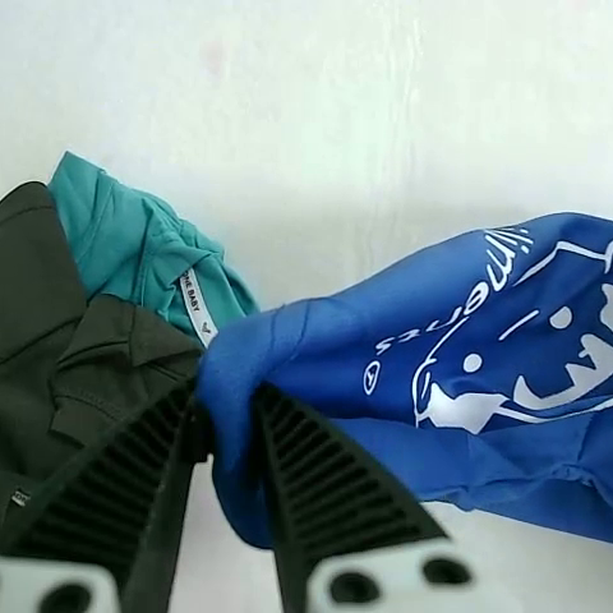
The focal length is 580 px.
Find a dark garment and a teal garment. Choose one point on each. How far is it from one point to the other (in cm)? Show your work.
Dark garment: pixel (0, 373), depth ~ 27.9 cm
Teal garment: pixel (134, 249), depth ~ 29.8 cm
Difference in the image plane ~ 8.6 cm
Depth difference = 29.8 - 27.9 = 1.9 cm
Distance = sqrt(difference in the image plane**2 + depth difference**2) = sqrt(8.6**2 + 1.9**2) = 8.8 cm
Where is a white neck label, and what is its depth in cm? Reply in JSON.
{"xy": [193, 299], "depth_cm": 28.6}
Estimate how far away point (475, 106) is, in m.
0.287
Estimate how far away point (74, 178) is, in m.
0.312
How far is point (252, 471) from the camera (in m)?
0.128
